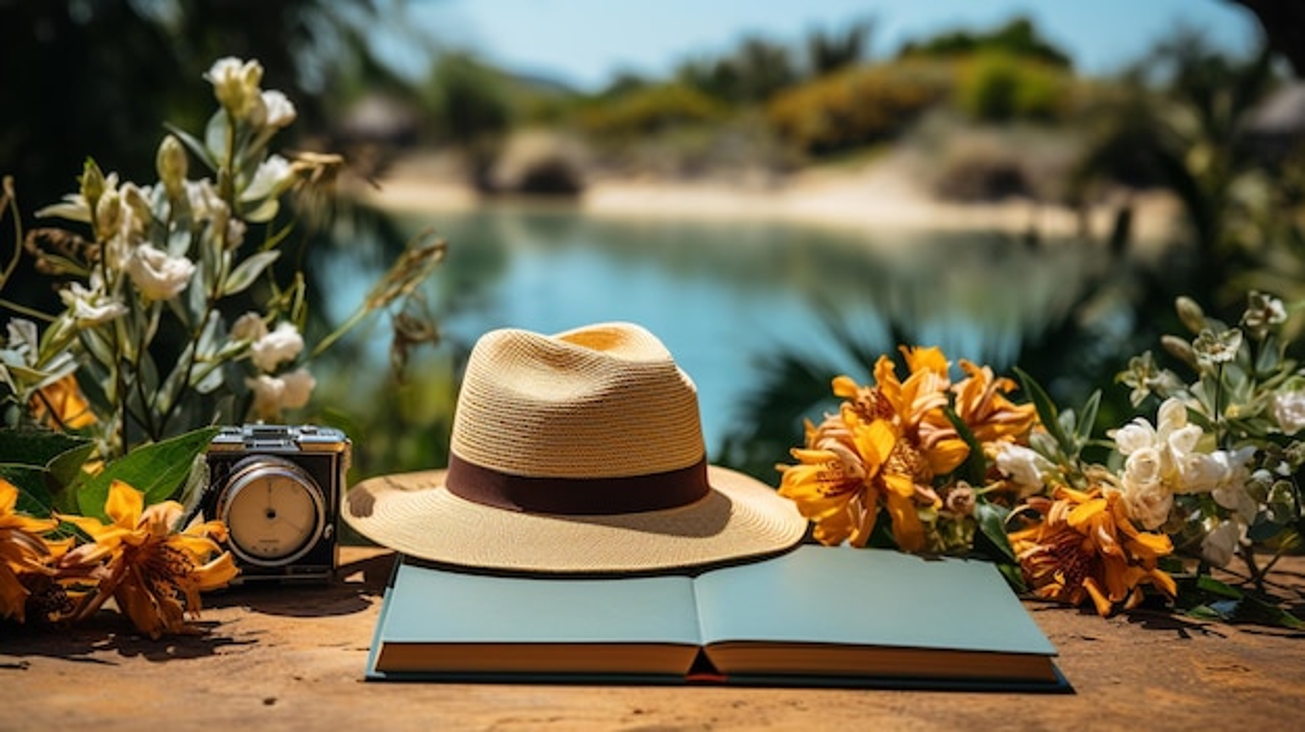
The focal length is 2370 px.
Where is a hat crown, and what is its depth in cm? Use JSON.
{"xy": [576, 405], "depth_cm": 155.8}
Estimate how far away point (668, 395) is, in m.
1.58
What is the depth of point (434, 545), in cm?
153.6
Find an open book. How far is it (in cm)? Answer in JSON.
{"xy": [718, 628], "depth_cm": 142.4}
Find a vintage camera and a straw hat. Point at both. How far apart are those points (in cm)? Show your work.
Vintage camera: pixel (278, 499), depth ≈ 154.1 cm
Straw hat: pixel (574, 466), depth ≈ 156.0 cm
Offset in the image plane ≈ 19.3 cm
Depth offset = 156.0 − 154.1 = 1.9 cm
Distance = √(offset in the image plane² + depth offset²) = √(19.3² + 1.9²) = 19.4 cm
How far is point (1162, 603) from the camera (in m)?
1.59
